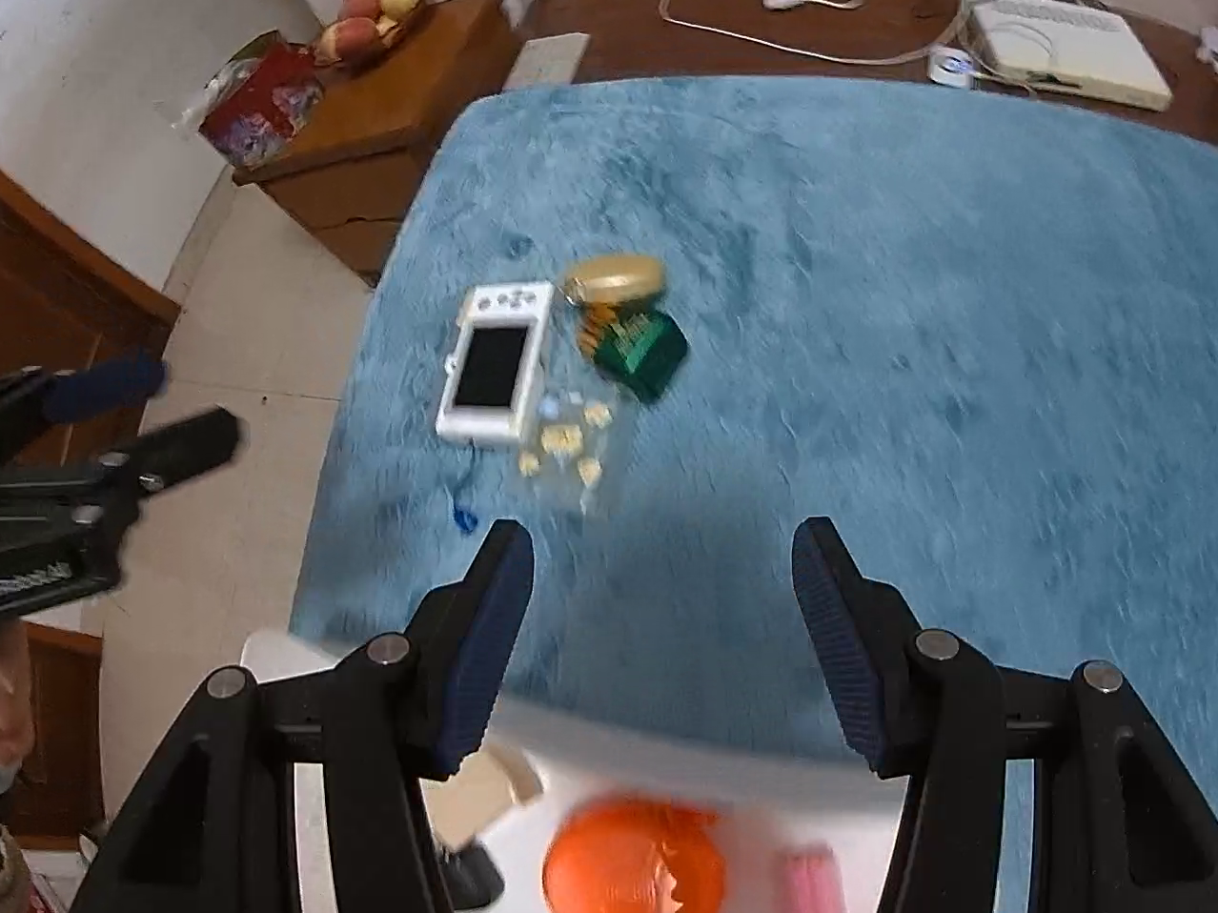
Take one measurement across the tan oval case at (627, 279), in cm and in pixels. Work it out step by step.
True span ≈ 5.0 cm
Edges: (563, 282), (665, 278)
Span in pixels = √((665 - 563)² + (282 - 278)²) = 102 px
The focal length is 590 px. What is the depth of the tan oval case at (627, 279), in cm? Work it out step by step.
Distance = focal length · true span / span in pixels = 590 · 5.0 / 102 = 28.9 cm
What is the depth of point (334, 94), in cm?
84.1
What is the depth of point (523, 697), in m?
0.246
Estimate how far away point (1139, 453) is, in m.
0.220
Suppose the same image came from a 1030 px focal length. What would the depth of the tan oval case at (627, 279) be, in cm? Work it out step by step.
Distance = focal length · true span / span in pixels = 1030 · 5.0 / 102 = 50.5 cm
